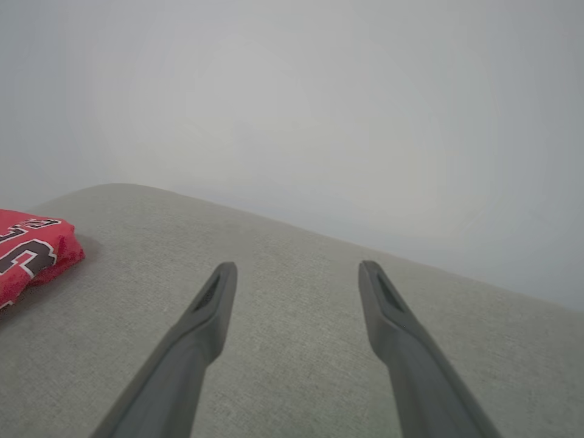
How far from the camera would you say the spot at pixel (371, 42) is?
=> 35.1 cm.
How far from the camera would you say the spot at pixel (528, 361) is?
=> 22.4 cm.
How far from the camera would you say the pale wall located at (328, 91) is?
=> 40.1 cm.
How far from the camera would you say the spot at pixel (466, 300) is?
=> 28.0 cm.
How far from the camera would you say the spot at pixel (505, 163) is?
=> 34.2 cm.
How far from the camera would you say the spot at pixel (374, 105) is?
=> 38.2 cm.
